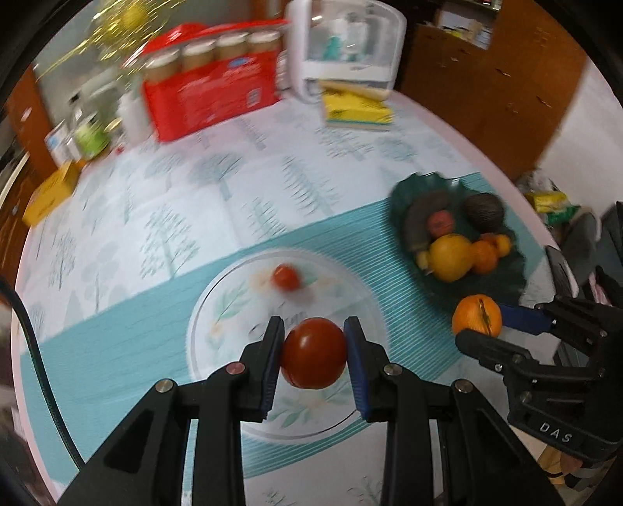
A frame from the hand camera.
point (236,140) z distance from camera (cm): 37.8
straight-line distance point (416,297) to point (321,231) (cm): 13.7
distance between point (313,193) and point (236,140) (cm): 19.7
